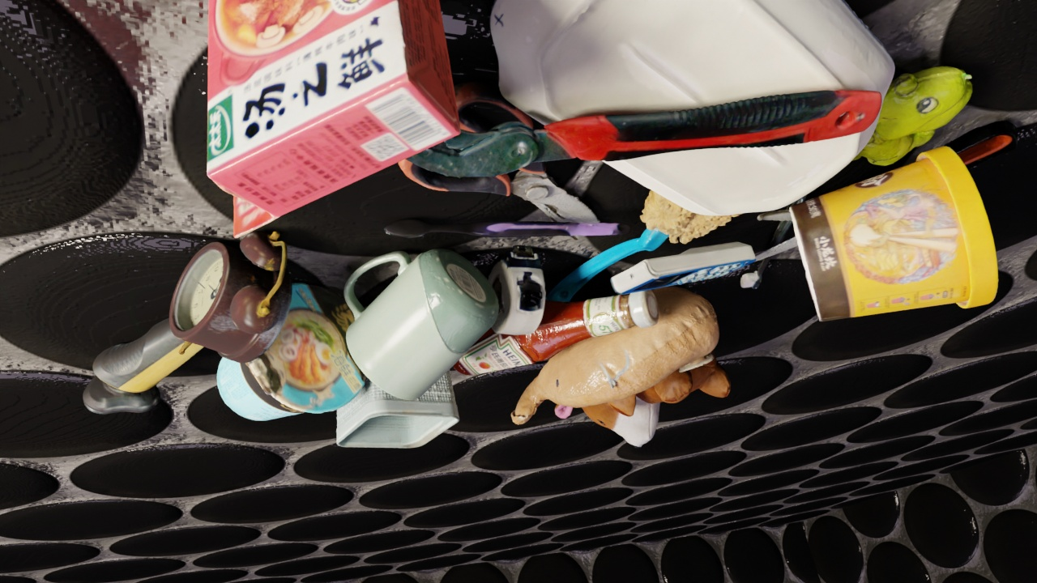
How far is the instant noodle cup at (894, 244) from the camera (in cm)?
55.7
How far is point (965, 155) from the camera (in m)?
0.619
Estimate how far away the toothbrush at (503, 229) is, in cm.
56.9
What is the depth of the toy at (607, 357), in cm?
71.8
